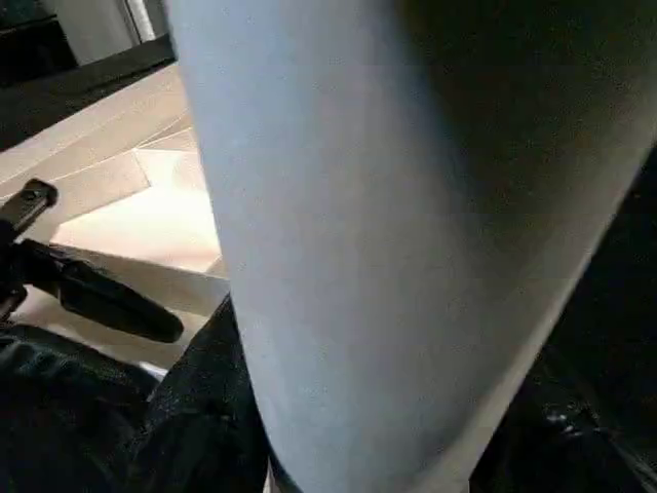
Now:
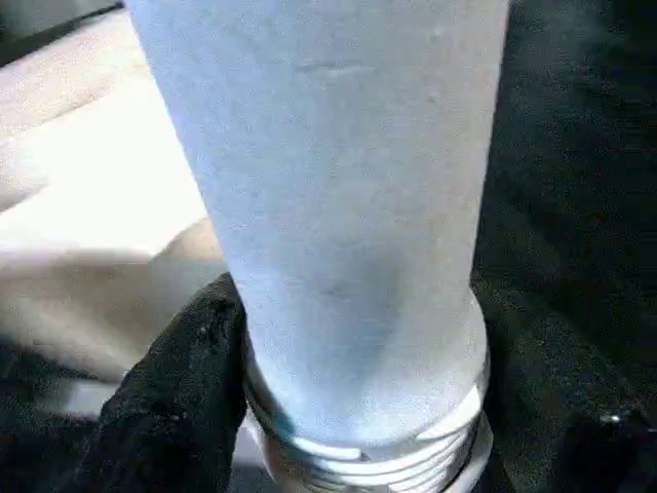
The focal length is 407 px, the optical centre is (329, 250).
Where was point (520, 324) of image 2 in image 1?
on the gripper
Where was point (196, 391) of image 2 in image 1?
on the gripper
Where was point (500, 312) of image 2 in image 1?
on the gripper
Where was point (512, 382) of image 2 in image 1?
on the gripper
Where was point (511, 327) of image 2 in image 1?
on the gripper
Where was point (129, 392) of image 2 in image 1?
on the gripper
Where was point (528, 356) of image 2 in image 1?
on the gripper
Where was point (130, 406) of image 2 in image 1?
on the gripper
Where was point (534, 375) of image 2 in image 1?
on the gripper
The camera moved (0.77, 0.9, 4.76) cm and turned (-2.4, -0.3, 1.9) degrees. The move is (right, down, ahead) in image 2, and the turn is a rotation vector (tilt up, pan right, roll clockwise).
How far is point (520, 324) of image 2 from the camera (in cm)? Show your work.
In image 1: it moves with the camera, so can't triangulate
Estimated depth ~ 7.6 cm
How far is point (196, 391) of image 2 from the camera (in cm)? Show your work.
In image 1: it moves with the camera, so can't triangulate
Estimated depth ~ 6.4 cm
